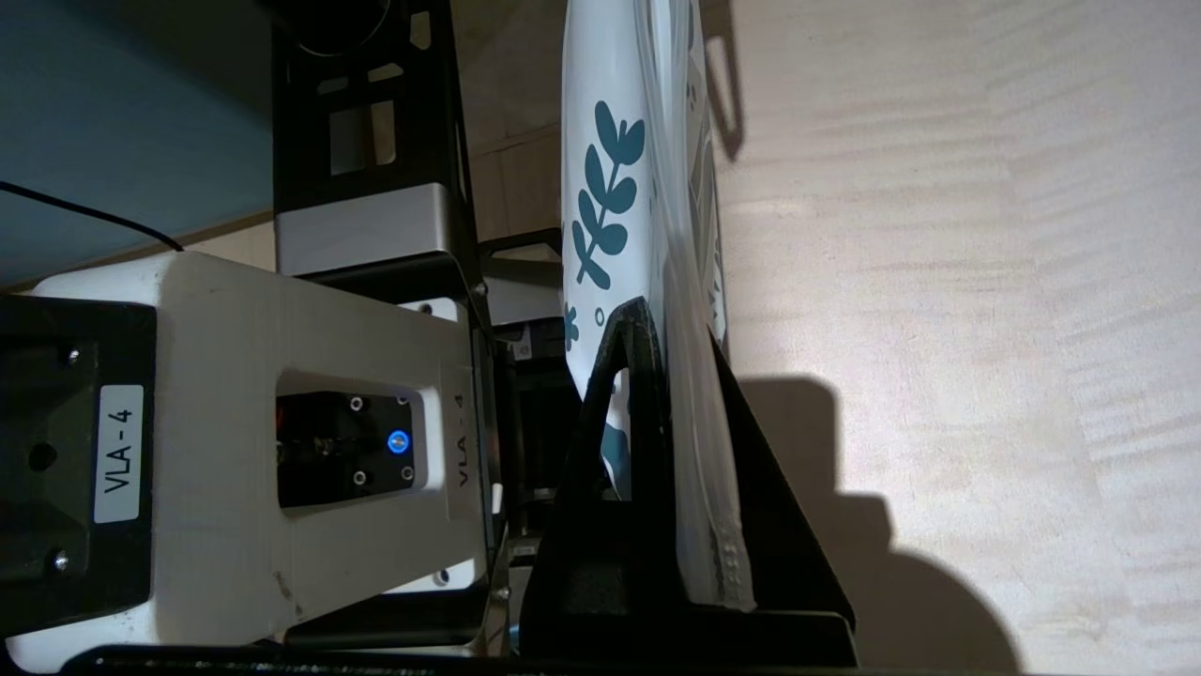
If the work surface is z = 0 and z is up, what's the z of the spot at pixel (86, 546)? It's 13.6 cm up.
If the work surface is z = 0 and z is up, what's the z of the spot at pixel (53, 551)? Its height is 13.9 cm.
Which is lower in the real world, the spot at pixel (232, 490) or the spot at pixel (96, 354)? It's the spot at pixel (232, 490).
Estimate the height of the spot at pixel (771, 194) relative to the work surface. Its height is 0.0 cm.
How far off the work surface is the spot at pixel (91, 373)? It's 13.7 cm up.
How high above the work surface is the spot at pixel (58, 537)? Its height is 13.9 cm.
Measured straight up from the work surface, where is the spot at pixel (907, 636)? Its height is 0.0 cm.
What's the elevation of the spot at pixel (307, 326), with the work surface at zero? Its height is 5.1 cm.
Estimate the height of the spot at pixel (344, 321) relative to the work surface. Its height is 2.1 cm.
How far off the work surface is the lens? It's 26.8 cm up.
